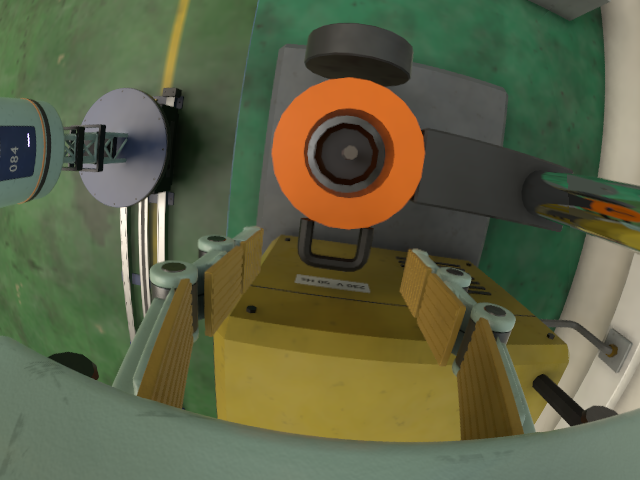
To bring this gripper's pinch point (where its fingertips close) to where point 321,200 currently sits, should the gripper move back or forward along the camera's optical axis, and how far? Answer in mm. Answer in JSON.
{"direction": "forward", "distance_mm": 39}

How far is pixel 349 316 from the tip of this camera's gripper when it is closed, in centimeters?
5.7

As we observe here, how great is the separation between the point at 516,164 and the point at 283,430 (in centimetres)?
29.0

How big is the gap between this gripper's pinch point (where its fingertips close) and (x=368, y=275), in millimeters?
142

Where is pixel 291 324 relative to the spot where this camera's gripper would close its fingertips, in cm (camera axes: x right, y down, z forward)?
(-2.8, 3.9, 1.6)

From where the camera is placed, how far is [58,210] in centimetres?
140.0

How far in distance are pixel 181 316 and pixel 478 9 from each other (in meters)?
0.615

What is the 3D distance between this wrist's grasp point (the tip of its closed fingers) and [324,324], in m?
0.047

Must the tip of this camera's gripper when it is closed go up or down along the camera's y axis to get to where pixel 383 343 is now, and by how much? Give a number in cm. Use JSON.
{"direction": "down", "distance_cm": 5.3}

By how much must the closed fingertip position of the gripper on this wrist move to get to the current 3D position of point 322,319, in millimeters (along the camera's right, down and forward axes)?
(-7, 39, 29)

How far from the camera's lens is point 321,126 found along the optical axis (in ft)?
1.076

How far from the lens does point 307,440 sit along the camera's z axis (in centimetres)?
2.9

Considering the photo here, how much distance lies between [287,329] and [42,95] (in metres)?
2.118

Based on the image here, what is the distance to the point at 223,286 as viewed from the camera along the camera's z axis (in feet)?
0.472

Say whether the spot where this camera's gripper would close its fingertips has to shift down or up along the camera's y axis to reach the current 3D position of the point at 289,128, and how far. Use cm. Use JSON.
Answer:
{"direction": "up", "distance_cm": 10.2}

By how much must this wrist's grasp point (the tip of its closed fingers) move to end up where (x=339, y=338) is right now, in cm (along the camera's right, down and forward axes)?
(0.5, 4.8, 1.1)

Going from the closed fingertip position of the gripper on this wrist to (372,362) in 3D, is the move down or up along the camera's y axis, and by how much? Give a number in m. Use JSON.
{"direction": "down", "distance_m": 0.064}

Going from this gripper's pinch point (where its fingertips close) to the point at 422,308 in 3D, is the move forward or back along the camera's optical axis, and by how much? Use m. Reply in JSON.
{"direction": "back", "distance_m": 0.028}

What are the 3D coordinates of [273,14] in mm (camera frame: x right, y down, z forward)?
(-76, -366, 423)

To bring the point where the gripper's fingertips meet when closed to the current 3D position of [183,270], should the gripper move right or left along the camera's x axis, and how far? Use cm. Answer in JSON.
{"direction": "left", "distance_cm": 6.4}
